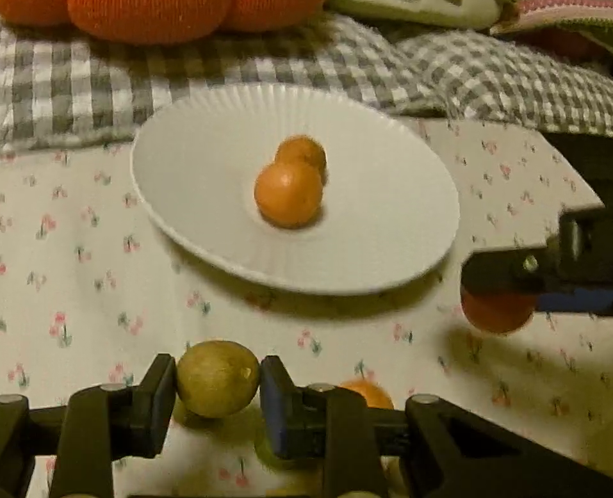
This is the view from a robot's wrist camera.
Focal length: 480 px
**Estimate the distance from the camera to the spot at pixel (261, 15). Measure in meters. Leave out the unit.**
0.360

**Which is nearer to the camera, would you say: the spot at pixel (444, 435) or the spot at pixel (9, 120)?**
spot at pixel (444, 435)

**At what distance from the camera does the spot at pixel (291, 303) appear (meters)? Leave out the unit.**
0.267

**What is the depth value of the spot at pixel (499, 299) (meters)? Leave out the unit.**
0.185

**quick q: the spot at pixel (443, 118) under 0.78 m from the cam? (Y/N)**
Y

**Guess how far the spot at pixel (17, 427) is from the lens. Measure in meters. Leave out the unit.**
0.077

